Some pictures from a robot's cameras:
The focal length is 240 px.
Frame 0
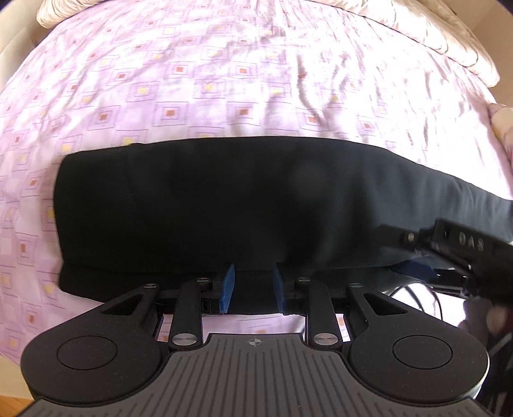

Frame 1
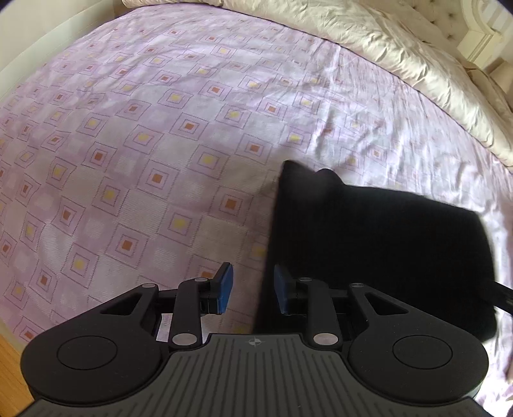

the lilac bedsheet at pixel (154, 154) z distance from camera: 0.254 m
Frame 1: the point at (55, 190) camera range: 0.212 m
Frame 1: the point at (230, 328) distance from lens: 0.201 m
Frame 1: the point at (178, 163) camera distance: 0.256 m
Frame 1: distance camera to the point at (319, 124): 0.326 m
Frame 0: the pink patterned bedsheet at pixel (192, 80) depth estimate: 0.269 m
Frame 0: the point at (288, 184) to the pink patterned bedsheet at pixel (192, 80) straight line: 0.193 m
